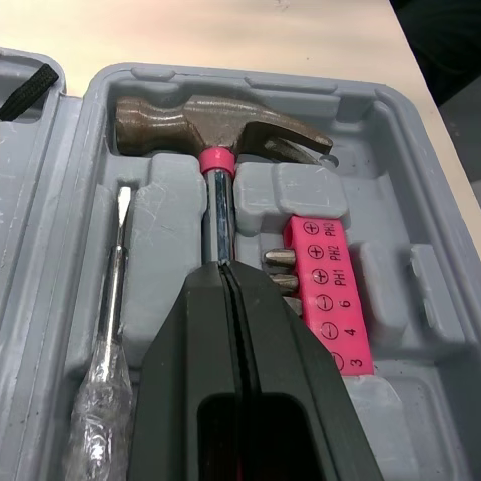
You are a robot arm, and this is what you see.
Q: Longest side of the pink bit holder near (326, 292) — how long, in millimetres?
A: roughly 42 millimetres
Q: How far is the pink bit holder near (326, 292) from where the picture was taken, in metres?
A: roughly 0.098 metres
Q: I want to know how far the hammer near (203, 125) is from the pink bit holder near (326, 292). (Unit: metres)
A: roughly 0.064 metres
